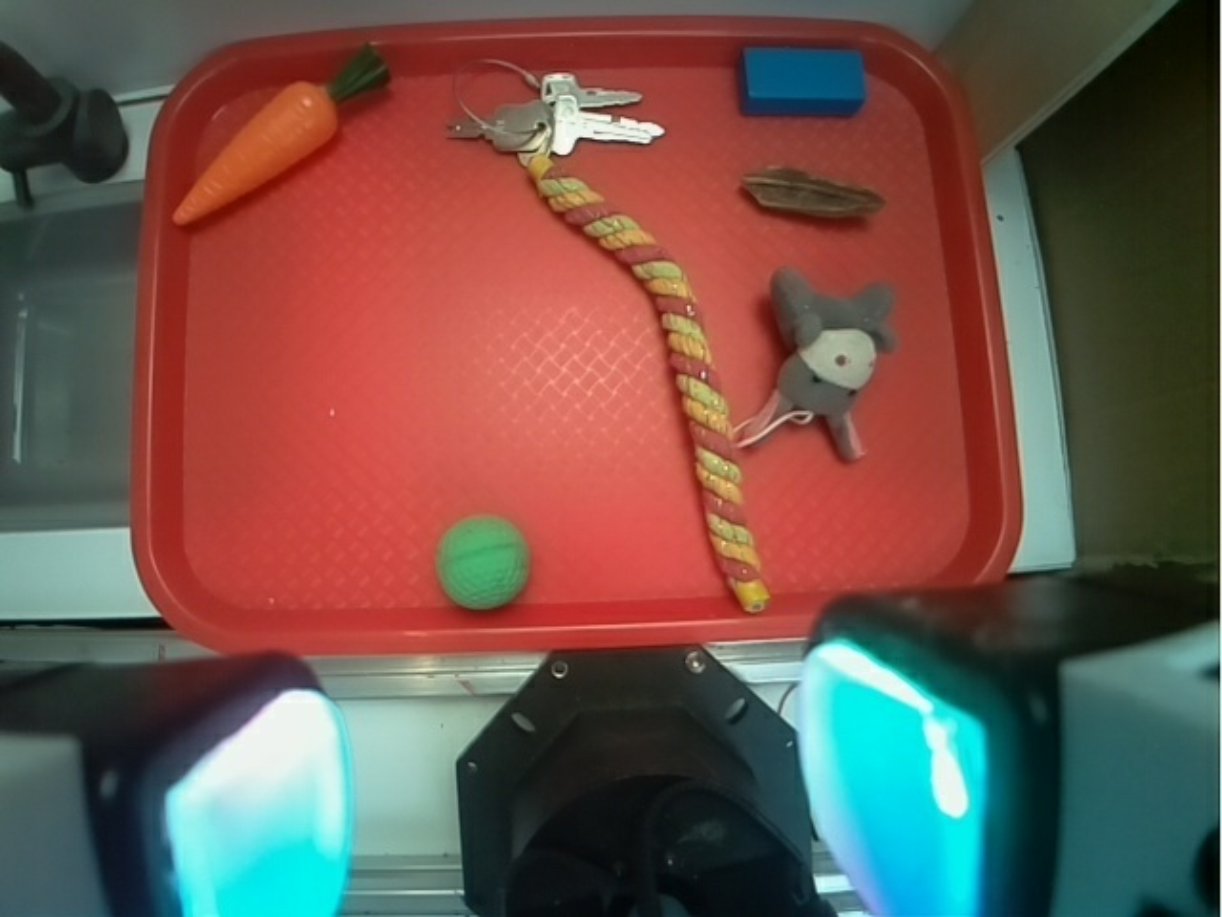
Of the two, the blue block and the green ball, the one nearest the camera is the green ball.
The real width of the green ball is roughly 4 cm.
The scene depth at the grey plush mouse is 26 cm.
Looking through the camera, the carrot is about 28 cm away.
